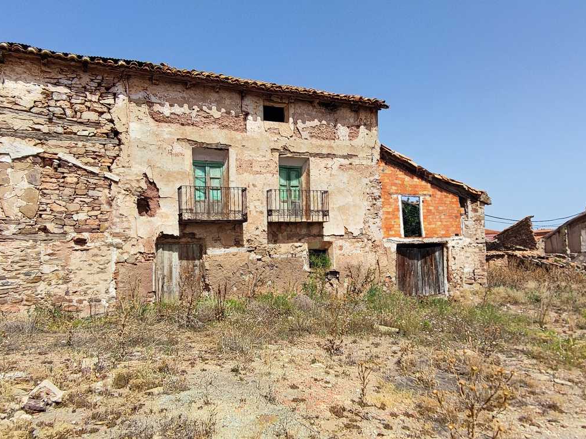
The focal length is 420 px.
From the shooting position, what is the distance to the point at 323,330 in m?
8.12

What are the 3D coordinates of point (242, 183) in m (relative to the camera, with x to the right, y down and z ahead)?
(-1.36, -0.97, 11.45)

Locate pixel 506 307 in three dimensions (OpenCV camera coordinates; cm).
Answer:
(586, 240, 1151)

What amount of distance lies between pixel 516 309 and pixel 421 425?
8324 mm

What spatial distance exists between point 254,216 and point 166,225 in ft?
7.61

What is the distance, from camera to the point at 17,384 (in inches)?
201

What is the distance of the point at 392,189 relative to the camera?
13.3 m

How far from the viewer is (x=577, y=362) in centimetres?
663

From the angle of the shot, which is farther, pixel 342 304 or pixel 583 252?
pixel 583 252

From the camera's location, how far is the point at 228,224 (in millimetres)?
11296

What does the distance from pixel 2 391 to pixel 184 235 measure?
6.32m

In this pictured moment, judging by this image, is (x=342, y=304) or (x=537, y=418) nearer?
(x=537, y=418)

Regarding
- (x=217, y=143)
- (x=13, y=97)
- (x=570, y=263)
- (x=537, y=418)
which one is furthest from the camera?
(x=570, y=263)

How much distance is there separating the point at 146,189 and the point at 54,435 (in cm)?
712

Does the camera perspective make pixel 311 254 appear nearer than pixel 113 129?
No

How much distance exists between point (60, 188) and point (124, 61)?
131 inches

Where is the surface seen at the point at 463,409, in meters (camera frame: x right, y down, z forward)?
(1.92, 2.13, 4.71)

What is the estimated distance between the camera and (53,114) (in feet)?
31.9

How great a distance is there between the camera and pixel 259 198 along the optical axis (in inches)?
459

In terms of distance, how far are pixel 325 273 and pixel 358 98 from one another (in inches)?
209

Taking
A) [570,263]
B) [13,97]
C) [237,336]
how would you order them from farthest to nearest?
1. [570,263]
2. [13,97]
3. [237,336]

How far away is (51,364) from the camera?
5915mm

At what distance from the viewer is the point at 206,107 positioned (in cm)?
1125
